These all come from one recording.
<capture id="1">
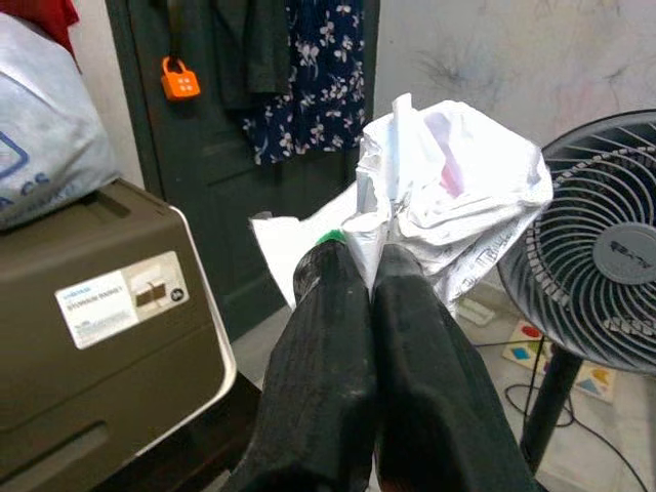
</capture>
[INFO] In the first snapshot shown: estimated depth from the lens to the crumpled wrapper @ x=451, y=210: 10.5 centimetres
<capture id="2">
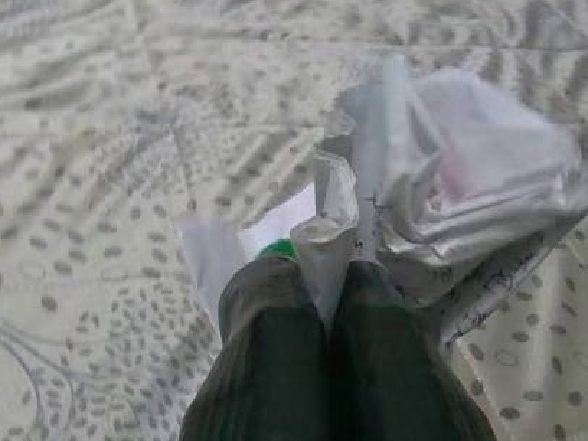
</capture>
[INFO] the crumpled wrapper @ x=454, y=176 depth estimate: 11.4 centimetres
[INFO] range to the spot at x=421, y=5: 49.5 centimetres
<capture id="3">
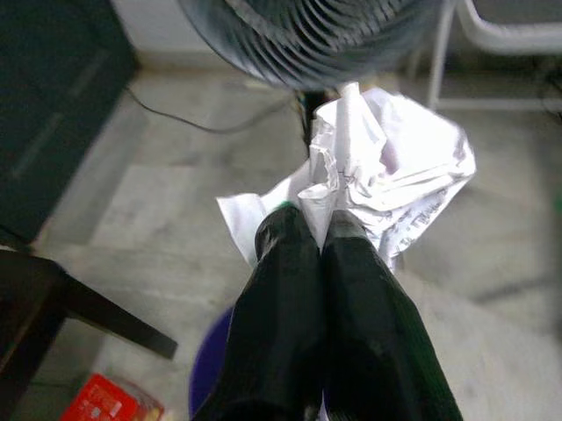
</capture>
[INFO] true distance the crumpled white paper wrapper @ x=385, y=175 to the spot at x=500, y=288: 84.9 centimetres
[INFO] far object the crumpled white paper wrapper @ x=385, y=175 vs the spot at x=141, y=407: The spot at x=141, y=407
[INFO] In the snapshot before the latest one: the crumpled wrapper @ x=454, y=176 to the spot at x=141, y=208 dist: 19.0 centimetres
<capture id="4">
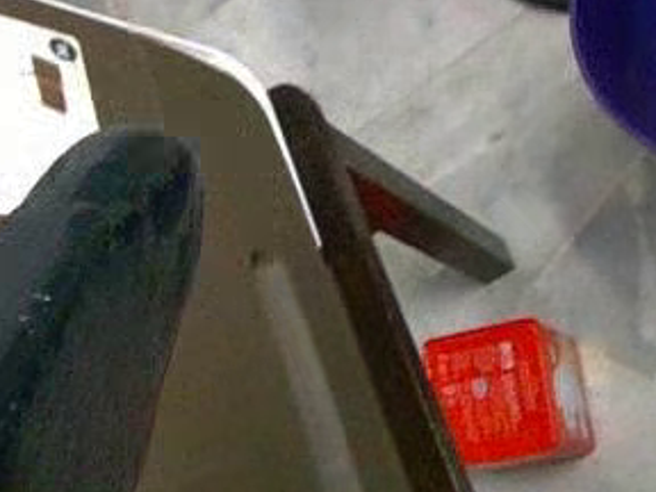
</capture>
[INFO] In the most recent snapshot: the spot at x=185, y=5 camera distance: 123.3 centimetres
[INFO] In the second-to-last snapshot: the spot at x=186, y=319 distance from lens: 81.6 centimetres
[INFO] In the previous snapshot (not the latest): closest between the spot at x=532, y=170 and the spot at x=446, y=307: The spot at x=446, y=307
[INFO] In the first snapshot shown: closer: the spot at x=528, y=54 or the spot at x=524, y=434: The spot at x=524, y=434
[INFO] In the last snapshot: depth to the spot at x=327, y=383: 39.3 centimetres
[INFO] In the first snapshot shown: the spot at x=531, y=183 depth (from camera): 10.9 centimetres
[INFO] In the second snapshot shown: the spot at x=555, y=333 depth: 27.3 centimetres
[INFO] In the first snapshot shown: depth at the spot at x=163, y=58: 80.7 centimetres
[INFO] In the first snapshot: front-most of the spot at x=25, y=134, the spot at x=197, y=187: The spot at x=25, y=134
